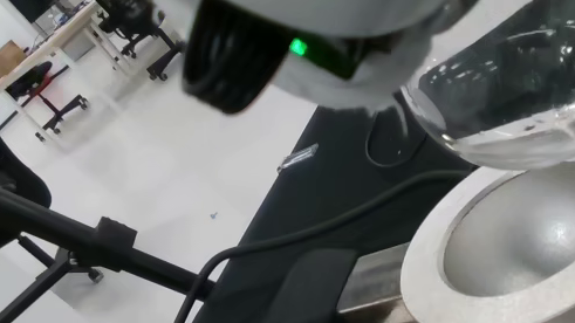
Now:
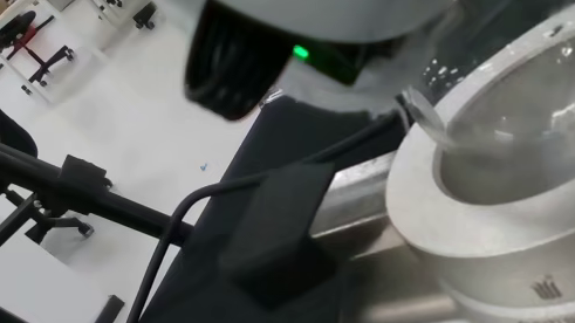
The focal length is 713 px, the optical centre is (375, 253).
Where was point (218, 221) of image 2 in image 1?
[237, 279]
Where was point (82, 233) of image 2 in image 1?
[92, 279]
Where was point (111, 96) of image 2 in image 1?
[124, 144]
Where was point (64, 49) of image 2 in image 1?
[79, 98]
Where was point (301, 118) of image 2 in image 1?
[316, 183]
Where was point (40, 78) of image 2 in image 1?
[54, 126]
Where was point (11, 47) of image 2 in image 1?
[26, 95]
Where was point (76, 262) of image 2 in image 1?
[86, 308]
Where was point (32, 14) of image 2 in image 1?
[48, 64]
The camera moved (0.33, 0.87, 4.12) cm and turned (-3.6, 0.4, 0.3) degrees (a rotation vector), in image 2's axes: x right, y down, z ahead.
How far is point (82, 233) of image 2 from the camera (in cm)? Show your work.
In image 1: (92, 279)
Lens distortion: small
Without the rotation = (92, 279) rotated by (3.6, -0.4, -0.3) degrees = (86, 236)
Shift in x = 86 − 82 = 4 px, too small to triangulate
Estimated depth ≈ 332.5 cm
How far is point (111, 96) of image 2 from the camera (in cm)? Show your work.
In image 1: (124, 144)
Lens distortion: small
Without the rotation = (124, 144) rotated by (3.6, -0.4, -0.3) degrees = (115, 99)
Shift in x = 115 − 111 = 4 px, too small to triangulate
Estimated depth ≈ 473.7 cm
